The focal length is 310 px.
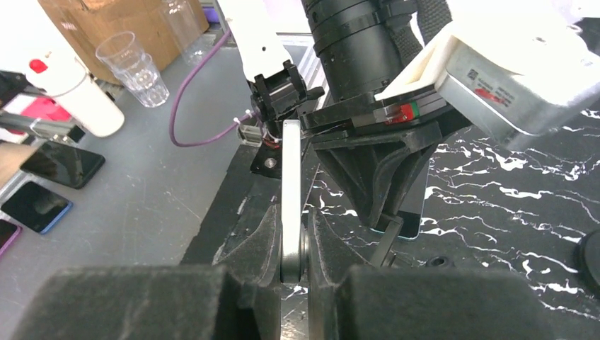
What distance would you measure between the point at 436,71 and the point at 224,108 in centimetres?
58.1

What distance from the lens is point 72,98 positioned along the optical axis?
57.9 centimetres

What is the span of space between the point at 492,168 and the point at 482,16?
17.22 inches

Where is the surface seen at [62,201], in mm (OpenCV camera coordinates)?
(-444, 53, 565)

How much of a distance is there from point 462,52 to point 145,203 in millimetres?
553

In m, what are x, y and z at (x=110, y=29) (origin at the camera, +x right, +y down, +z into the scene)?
(-0.388, -0.292, 0.615)

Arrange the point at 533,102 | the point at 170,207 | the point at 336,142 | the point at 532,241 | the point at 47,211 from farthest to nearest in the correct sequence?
1. the point at 47,211
2. the point at 170,207
3. the point at 532,241
4. the point at 336,142
5. the point at 533,102

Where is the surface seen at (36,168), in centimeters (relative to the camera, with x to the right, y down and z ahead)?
(-54.6, -0.9, 62.5)

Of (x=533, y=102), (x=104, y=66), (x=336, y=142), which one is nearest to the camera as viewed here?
(x=533, y=102)

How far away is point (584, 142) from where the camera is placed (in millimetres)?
469

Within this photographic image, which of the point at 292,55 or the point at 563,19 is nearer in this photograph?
the point at 563,19

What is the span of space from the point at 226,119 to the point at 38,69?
0.339 meters

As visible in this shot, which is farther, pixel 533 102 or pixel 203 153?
pixel 203 153

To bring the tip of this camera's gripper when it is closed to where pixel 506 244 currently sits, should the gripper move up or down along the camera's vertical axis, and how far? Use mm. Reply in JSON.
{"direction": "down", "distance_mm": 75}

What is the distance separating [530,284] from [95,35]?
2.624ft

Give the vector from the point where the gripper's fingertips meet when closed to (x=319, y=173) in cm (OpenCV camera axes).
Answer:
(3.3, -1.9, 36.6)

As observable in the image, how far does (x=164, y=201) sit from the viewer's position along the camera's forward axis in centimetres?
53.4

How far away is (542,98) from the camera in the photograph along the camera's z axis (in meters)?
0.091

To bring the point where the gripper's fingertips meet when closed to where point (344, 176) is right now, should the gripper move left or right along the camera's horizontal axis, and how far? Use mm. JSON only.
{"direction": "right", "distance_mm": 35}

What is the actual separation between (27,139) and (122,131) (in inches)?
9.83

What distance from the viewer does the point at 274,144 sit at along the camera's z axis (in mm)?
556

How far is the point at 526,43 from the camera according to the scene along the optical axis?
96mm

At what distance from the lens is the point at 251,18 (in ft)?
1.310

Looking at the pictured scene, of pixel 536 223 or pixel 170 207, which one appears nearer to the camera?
pixel 536 223

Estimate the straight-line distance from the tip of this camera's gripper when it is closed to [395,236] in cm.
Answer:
11.0

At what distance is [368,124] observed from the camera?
0.170 meters

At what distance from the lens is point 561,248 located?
389 millimetres
